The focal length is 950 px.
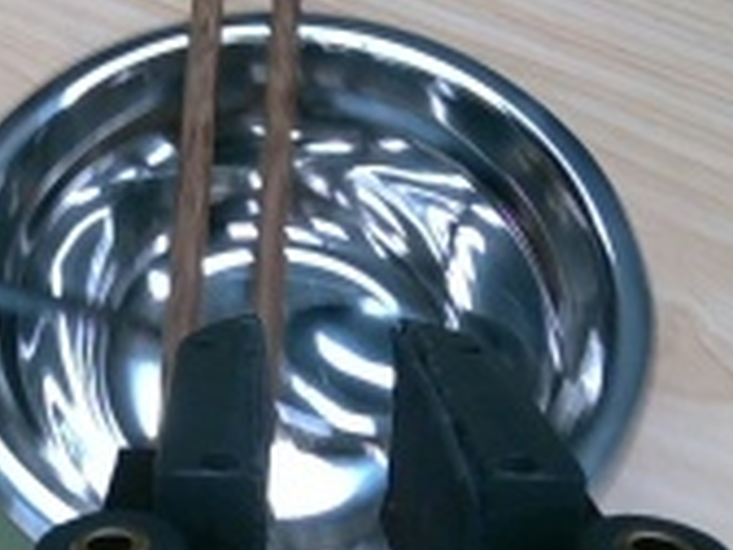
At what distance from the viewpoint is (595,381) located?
0.586ft

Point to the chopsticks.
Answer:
(281, 89)

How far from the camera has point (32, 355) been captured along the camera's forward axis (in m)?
0.176

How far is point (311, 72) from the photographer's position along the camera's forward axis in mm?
219

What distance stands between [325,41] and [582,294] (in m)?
0.080

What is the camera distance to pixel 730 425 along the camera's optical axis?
233mm

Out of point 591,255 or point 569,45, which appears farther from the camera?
point 569,45

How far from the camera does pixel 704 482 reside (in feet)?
0.734

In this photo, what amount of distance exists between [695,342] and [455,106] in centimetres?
8.7

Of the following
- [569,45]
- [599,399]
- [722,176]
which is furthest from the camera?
[569,45]

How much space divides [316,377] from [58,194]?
6.8cm

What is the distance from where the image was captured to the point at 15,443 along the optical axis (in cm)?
15.6

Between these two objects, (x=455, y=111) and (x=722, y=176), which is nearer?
(x=455, y=111)

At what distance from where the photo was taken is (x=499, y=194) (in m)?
0.213

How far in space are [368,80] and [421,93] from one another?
0.040 feet

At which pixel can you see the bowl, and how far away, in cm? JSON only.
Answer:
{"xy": [460, 194], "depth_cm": 21.7}

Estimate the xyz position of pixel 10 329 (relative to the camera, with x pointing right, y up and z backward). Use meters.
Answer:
(-0.068, -0.010, -0.174)

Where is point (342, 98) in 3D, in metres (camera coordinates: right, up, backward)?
(-0.006, 0.040, -0.221)

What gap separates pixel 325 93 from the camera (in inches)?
8.69
